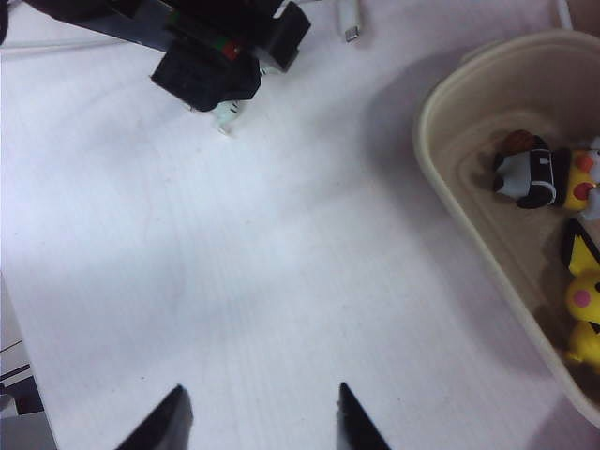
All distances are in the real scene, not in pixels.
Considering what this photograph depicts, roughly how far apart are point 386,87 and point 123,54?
17.1 centimetres

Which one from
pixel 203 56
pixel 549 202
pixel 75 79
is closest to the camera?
pixel 203 56

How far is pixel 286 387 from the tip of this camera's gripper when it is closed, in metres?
0.14

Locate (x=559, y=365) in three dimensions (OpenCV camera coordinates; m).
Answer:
(0.104, 0.058, 0.176)

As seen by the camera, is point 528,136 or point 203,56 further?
point 528,136

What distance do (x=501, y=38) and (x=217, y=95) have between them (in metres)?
0.20

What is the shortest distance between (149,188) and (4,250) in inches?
3.65

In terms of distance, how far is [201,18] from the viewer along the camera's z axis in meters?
0.14

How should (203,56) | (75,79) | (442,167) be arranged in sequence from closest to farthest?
1. (203,56)
2. (442,167)
3. (75,79)

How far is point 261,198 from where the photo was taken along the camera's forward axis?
9.86 inches

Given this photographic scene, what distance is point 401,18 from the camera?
10.70 inches

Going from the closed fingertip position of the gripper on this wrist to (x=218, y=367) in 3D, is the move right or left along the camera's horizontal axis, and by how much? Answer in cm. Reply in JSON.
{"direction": "left", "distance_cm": 3.8}

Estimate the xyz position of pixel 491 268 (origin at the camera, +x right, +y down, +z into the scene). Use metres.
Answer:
(0.082, 0.020, 0.188)

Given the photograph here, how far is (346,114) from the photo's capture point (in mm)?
259

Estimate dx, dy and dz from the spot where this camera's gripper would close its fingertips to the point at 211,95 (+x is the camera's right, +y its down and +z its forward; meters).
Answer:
(-0.026, -0.085, 0.064)

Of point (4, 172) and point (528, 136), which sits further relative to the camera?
point (4, 172)

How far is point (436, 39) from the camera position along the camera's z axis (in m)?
0.27

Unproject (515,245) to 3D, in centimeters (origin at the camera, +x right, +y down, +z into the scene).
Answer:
(11.3, 1.2, 23.1)

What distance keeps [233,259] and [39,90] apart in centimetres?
17.2

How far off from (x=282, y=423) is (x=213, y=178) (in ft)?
0.46

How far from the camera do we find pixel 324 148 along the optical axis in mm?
255

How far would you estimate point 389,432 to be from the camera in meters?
0.22

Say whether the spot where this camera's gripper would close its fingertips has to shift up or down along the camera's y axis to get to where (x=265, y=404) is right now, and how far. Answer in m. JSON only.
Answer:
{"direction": "down", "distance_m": 0.058}

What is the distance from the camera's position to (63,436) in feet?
0.74

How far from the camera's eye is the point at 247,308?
23.6 centimetres

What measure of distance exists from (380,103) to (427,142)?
0.07m
